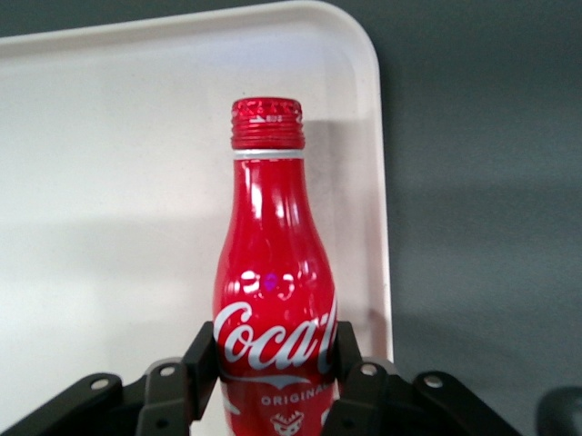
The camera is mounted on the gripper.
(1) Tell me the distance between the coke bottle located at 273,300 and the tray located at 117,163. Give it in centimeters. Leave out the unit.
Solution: 12.4
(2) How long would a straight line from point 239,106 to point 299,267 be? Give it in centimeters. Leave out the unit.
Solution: 6.3
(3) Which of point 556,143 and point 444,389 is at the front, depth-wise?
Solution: point 444,389
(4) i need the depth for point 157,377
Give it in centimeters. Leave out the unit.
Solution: 10.3
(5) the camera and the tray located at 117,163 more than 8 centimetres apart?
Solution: yes
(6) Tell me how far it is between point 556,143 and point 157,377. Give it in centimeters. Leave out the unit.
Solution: 20.1
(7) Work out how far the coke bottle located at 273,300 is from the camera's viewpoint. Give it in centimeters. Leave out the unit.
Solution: 12.5
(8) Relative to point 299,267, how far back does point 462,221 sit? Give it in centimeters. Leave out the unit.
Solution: 5.0
